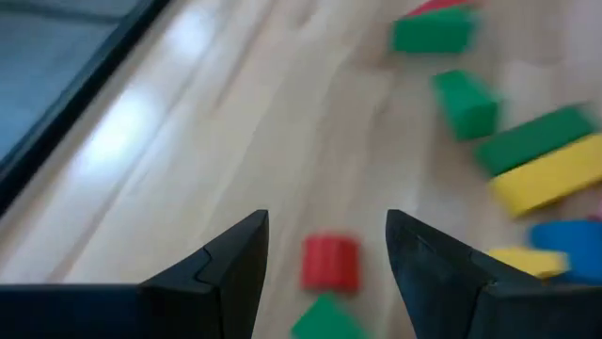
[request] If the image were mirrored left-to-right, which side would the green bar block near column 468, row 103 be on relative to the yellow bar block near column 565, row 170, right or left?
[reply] right
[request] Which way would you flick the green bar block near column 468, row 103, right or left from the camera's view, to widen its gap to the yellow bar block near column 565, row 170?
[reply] left
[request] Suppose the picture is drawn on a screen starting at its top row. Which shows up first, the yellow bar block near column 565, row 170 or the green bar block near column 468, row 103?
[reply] the green bar block
